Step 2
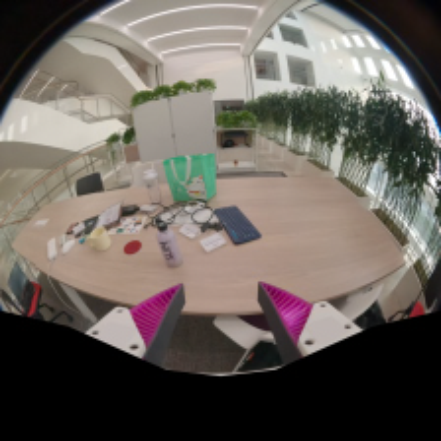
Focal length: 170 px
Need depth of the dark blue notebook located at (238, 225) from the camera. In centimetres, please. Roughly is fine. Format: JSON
{"answer_cm": 78}
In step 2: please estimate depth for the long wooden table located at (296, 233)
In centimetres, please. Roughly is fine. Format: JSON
{"answer_cm": 72}
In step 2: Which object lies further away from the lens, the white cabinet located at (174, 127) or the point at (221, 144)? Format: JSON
{"answer": "point at (221, 144)"}
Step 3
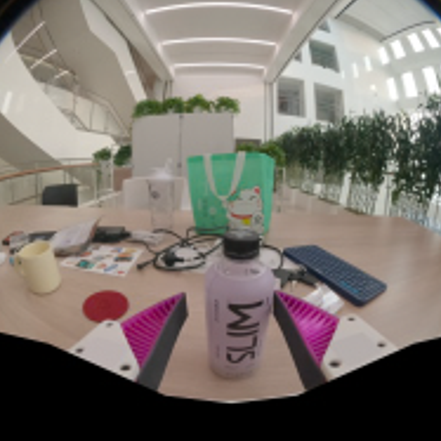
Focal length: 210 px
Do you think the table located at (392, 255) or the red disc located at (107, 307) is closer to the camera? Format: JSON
{"answer": "red disc"}
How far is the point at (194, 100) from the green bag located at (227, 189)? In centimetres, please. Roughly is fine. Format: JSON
{"answer_cm": 287}
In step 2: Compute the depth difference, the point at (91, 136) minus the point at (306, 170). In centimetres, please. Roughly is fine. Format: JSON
{"answer_cm": 48}
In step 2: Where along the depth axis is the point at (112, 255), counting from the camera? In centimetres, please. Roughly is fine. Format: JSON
{"answer_cm": 66}
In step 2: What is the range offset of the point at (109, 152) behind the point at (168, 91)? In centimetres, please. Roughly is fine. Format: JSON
{"answer_cm": 68}
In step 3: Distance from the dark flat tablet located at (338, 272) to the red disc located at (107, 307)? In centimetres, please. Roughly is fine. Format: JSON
{"answer_cm": 48}
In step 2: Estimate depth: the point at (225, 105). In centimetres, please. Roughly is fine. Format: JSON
{"answer_cm": 555}
